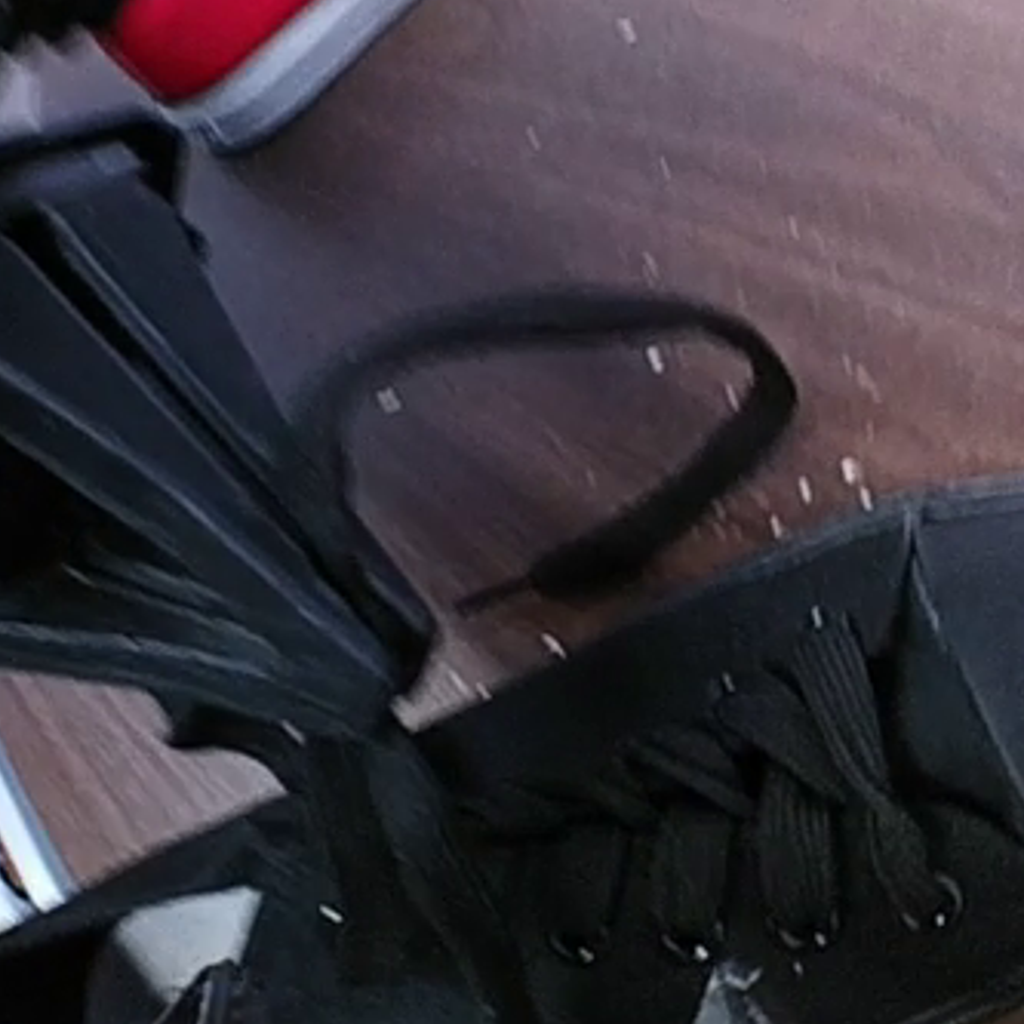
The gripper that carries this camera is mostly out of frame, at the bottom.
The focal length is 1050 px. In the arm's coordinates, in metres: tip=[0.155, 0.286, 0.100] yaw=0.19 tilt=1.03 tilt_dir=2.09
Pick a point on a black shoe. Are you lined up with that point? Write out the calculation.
Black shoe: pixel (924, 754)
Where the gripper would land if lowered straight down: (651, 1006)
Error right in the picture ≈ 0.042 m
Error up in the picture ≈ 0.030 m
Picture right, in the arm's axes = (cos(yaw), sin(yaw)) = (cos(0.19), sin(0.19)) = (0.982, 0.189)
Picture up, in the arm's axes = (-sin(yaw), cos(yaw)) = (-0.189, 0.982)
Move = error right * picture right + error up * picture up = 0.042 * (0.982, 0.189) + 0.030 * (-0.189, 0.982) = (0.036, 0.037) m
New position = tip + move = (0.155, 0.286) + (0.036, 0.037) = (0.191, 0.323) m
Length of the move = sqrt(0.036^2 + 0.037^2) = 0.052 m
Lined up (within 0.02 m)? 0.052 >= 0.02, so no
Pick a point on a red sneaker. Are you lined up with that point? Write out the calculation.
Red sneaker: pixel (253, 1)
Where the gripper would land if lowered straight down: (651, 1006)
Error right in the picture ≈ -0.103 m
Error up in the picture ≈ 0.296 m
Picture right, in the arm's axes = (cos(yaw), sin(yaw)) = (cos(0.19), sin(0.19)) = (0.982, 0.189)
Picture up, in the arm's axes = (-sin(yaw), cos(yaw)) = (-0.189, 0.982)
Move = error right * picture right + error up * picture up = -0.103 * (0.982, 0.189) + 0.296 * (-0.189, 0.982) = (-0.157, 0.271) m
New position = tip + move = (0.155, 0.286) + (-0.157, 0.271) = (-0.002, 0.557) m
Length of the move = sqrt((-0.157)^2 + 0.271^2) = 0.313 m
Lined up (within 0.02 m)? 0.313 >= 0.02, so no
